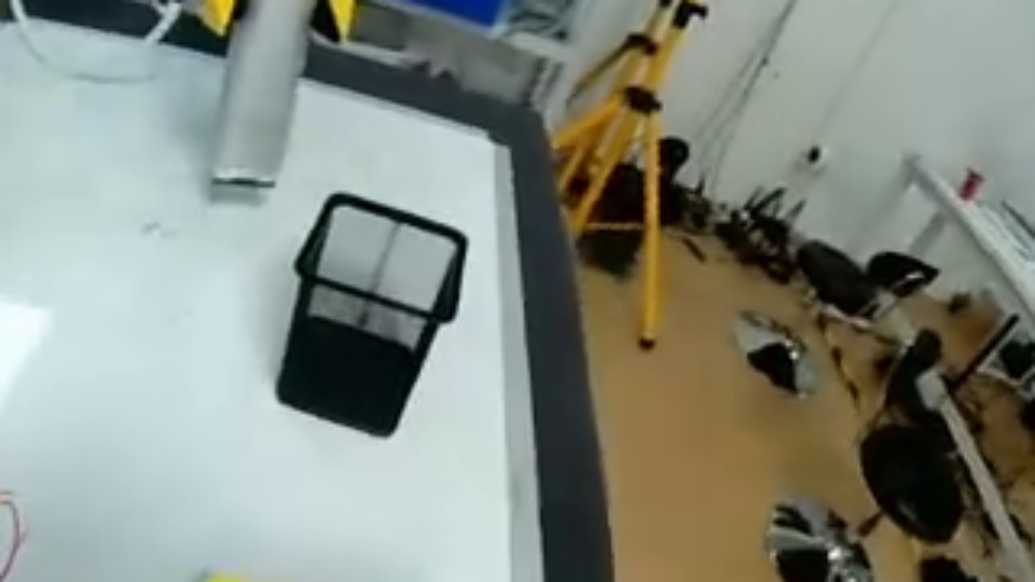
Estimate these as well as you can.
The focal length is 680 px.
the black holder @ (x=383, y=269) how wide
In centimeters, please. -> 7.0
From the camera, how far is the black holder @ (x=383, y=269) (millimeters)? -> 378
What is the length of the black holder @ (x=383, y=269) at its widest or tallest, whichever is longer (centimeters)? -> 12.1
